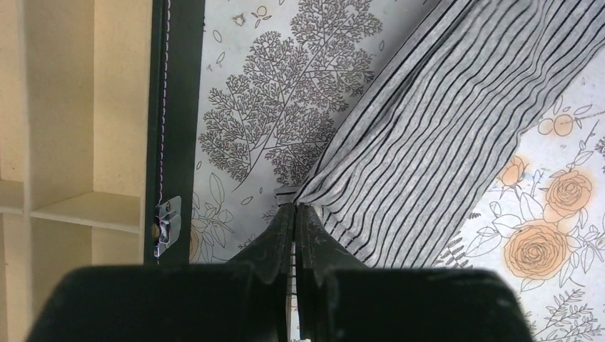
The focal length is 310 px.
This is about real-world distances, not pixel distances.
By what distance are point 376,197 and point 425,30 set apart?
0.09 m

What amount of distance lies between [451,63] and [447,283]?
163 millimetres

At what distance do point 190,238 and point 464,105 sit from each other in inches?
7.28

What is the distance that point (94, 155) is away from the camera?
189 mm

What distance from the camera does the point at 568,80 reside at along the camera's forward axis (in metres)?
0.17

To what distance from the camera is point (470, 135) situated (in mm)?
176

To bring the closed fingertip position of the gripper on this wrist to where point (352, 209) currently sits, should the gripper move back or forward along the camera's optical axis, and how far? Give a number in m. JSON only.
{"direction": "forward", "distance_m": 0.027}

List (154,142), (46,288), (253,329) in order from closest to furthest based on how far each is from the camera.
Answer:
(253,329) < (154,142) < (46,288)

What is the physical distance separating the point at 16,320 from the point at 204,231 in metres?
0.15

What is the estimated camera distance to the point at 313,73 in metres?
0.18

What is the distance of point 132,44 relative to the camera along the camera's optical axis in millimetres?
176

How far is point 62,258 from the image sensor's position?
17.5 centimetres

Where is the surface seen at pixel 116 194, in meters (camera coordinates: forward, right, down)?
(0.192, -0.118, 0.013)

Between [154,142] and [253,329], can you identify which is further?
[154,142]

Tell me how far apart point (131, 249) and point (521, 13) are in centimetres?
26.7

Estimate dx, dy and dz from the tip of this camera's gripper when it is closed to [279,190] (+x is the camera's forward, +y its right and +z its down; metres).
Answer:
(0.043, -0.013, -0.008)

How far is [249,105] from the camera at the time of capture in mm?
185

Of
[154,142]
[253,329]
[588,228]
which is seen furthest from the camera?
[588,228]

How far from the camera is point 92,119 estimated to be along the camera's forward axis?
0.602 ft

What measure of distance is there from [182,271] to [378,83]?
0.495 feet

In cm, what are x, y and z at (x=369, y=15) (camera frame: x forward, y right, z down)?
(17.4, 3.8, -9.1)

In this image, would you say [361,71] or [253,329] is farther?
[361,71]

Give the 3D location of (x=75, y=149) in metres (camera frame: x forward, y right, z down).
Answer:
(0.173, -0.131, -0.014)

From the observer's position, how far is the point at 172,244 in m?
0.17

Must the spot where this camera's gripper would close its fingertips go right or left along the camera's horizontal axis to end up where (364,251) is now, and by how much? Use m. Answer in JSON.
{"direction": "right", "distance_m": 0.039}

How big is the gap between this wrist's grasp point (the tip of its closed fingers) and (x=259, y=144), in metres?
0.06
